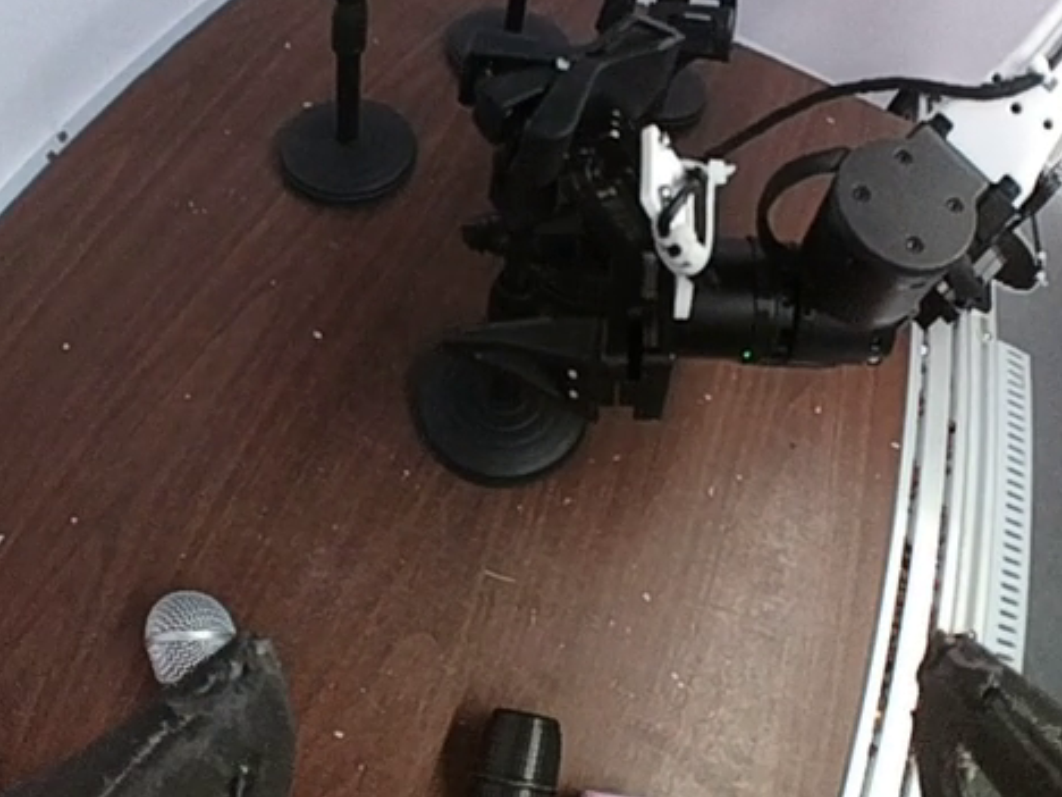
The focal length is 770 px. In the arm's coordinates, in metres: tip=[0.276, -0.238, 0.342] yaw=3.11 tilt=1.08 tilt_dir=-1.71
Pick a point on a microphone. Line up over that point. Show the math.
Microphone: at (184, 632)
Where the gripper would land: (483, 760)
Offset right in the picture ≈ -0.153 m
Offset up in the picture ≈ 0.042 m
Picture right, in the arm's axes = (cos(yaw), sin(yaw)) = (cos(3.11), sin(3.11)) = (-1.000, 0.032)
Picture up, in the arm's axes = (-sin(yaw), cos(yaw)) = (-0.032, -1.000)
Move = offset right × picture right + offset up × picture up = -0.153 × (-1.000, 0.032) + 0.042 × (-0.032, -1.000) = (0.152, -0.047) m
Target = tip + move = (0.276, -0.238) + (0.152, -0.047) = (0.428, -0.285) m
Distance to move = √(0.152² + (-0.047)²) = 0.159 m
Lined up before moving (within 0.02 m)? 0.159 ≥ 0.02, so no
